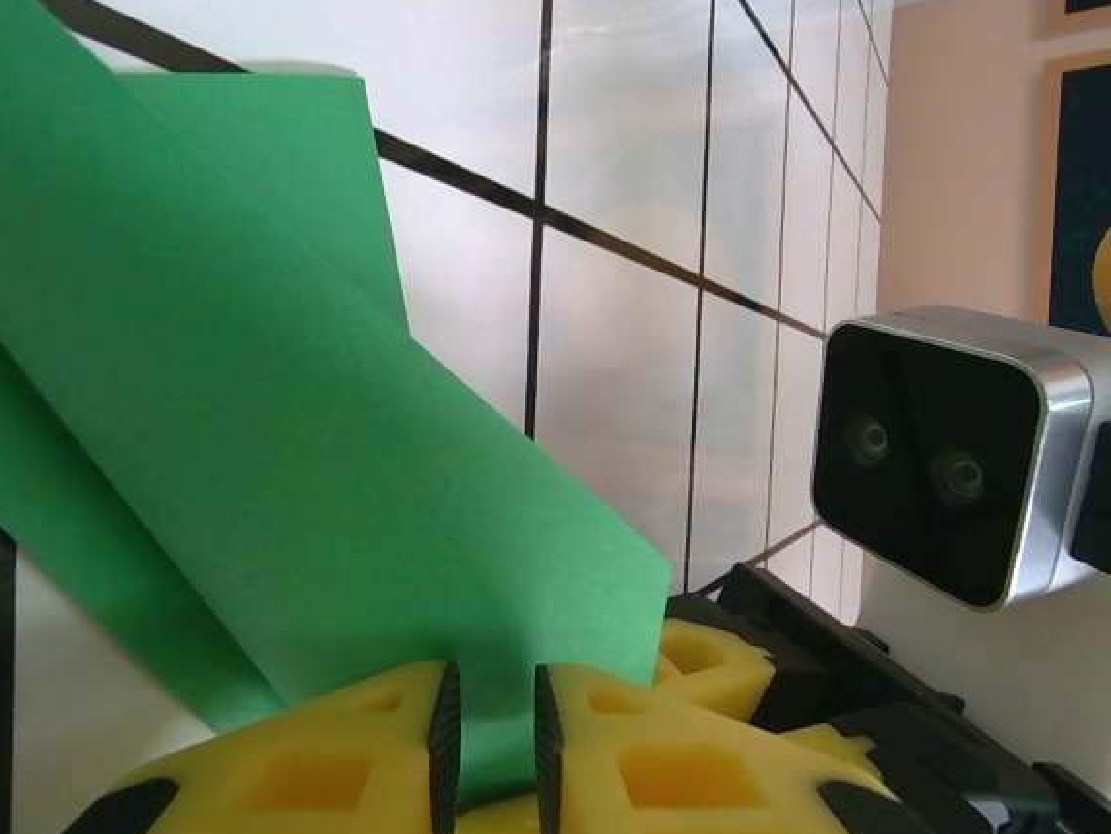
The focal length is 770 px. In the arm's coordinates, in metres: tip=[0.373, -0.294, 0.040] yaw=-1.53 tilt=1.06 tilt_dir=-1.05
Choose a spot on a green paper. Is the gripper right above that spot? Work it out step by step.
Green paper: pixel (349, 509)
Spot straight below the gripper: (320, 651)
Offset right in the image ≈ -0.016 m, ignoring height (the point only appears right of the landing spot because of the viewpoint)
Offset up in the image ≈ 0.025 m
Image right, in the arm's axes = (cos(yaw), sin(yaw)) = (cos(-1.53), sin(-1.53)) = (0.041, -0.999)
Image up, in the arm's axes = (-sin(yaw), cos(yaw)) = (0.999, 0.041)
Move = offset right × image right + offset up × image up = -0.016 × (0.041, -0.999) + 0.025 × (0.999, 0.041) = (0.024, 0.017) m
Target = tip + move = (0.373, -0.294) + (0.024, 0.017) = (0.397, -0.277) m
Length of the move = √(0.024² + 0.017²) = 0.029 m
Lined up (within 0.02 m)? 0.029 ≥ 0.02, so no
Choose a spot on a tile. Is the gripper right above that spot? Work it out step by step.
Tile: pixel (617, 320)
Spot straight below the gripper: (320, 651)
Offset right in the image ≈ 0.097 m
Offset up in the image ≈ 0.053 m
Image right, in the arm's axes = (cos(yaw), sin(yaw)) = (cos(-1.53), sin(-1.53)) = (0.041, -0.999)
Image up, in the arm's axes = (-sin(yaw), cos(yaw)) = (0.999, 0.041)
Move = offset right × image right + offset up × image up = 0.097 × (0.041, -0.999) + 0.053 × (0.999, 0.041) = (0.057, -0.095) m
Target = tip + move = (0.373, -0.294) + (0.057, -0.095) = (0.430, -0.389) m
Length of the move = √(0.057² + (-0.095)²) = 0.111 m
Lined up (within 0.02 m)? 0.111 ≥ 0.02, so no
